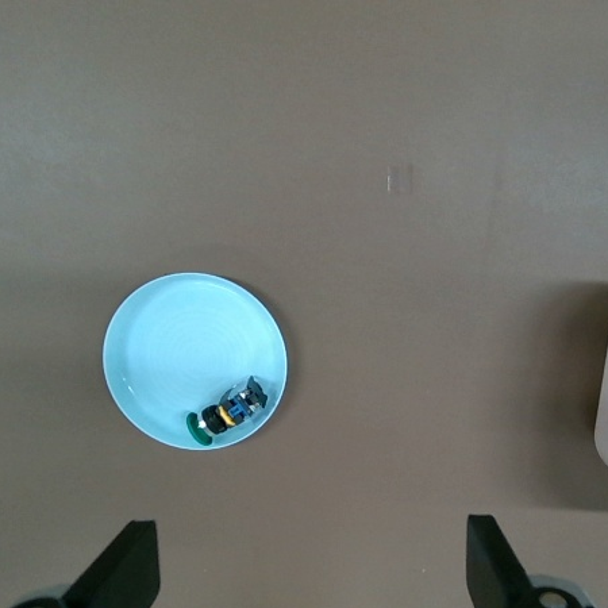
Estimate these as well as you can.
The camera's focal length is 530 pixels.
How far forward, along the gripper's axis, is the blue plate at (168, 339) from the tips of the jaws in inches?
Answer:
14.9
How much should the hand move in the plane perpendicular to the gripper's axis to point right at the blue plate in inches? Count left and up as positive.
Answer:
(7.0, 0.8)
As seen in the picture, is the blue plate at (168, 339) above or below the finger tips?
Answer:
above
